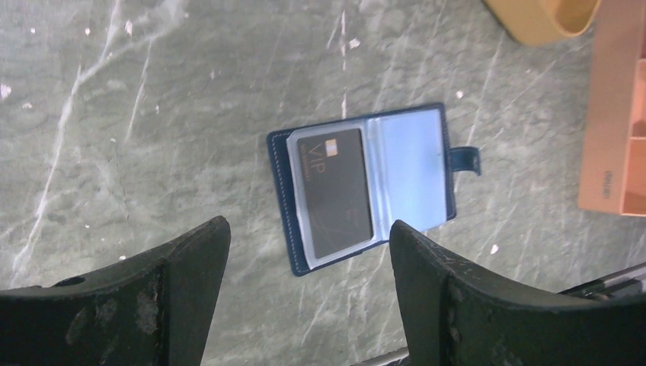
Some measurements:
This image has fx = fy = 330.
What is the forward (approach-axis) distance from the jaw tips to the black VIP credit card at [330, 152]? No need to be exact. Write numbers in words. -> eighty-two millimetres
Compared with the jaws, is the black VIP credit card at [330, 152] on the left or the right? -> right
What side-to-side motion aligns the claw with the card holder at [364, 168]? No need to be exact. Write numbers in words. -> right thirty-seven millimetres
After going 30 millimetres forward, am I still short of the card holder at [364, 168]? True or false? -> true
